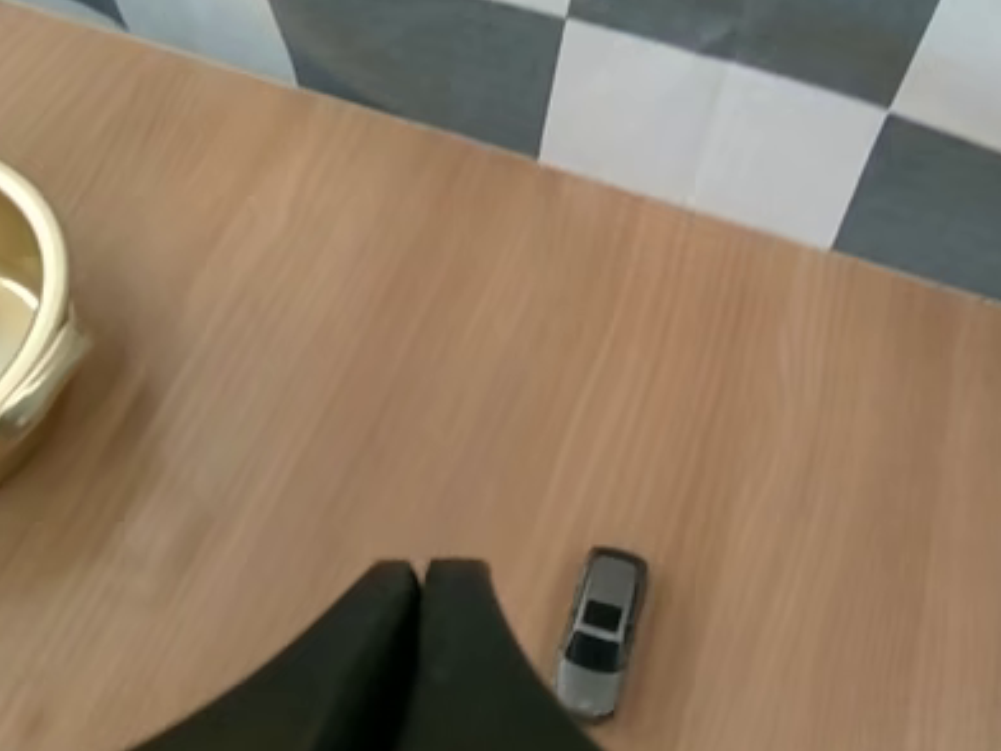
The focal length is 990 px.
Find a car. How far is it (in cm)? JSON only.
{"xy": [592, 663], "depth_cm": 36.9}
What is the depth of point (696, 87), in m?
0.474
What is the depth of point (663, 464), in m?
0.432
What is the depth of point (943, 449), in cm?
44.7
